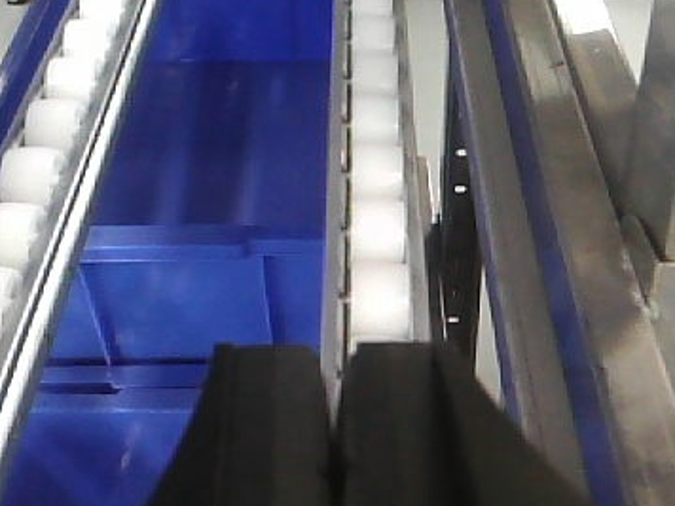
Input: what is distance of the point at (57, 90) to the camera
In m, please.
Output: Close to 0.425 m.
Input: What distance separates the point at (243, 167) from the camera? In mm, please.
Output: Close to 920 mm.
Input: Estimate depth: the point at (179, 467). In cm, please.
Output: Around 9.0 cm.
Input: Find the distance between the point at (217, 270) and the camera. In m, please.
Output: 0.714 m.
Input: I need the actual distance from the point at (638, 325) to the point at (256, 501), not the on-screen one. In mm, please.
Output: Roughly 232 mm in a straight line.
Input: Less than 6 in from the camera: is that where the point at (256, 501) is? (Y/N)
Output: Y
